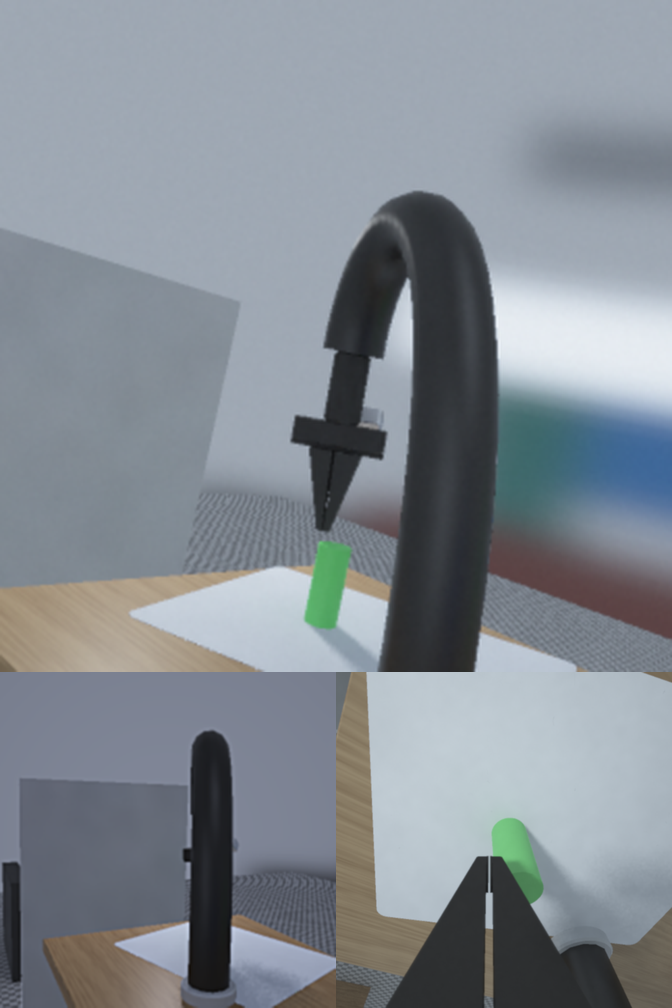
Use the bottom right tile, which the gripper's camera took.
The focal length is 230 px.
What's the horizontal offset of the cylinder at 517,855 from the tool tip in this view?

right 2.1cm

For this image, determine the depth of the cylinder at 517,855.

around 17.0cm

